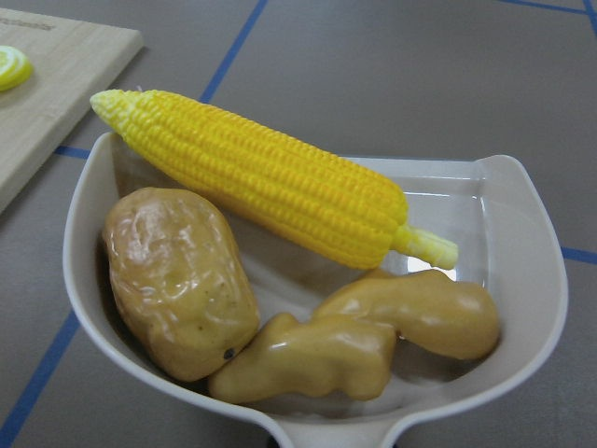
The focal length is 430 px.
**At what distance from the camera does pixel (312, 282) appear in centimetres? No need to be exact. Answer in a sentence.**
The photo places pixel (312, 282) at a depth of 25 centimetres.

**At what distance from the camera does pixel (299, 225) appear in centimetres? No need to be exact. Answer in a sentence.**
The photo places pixel (299, 225) at a depth of 23 centimetres.

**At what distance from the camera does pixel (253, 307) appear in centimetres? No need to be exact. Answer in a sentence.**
The photo places pixel (253, 307) at a depth of 19 centimetres.

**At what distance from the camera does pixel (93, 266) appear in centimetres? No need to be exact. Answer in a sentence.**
The photo places pixel (93, 266) at a depth of 20 centimetres.

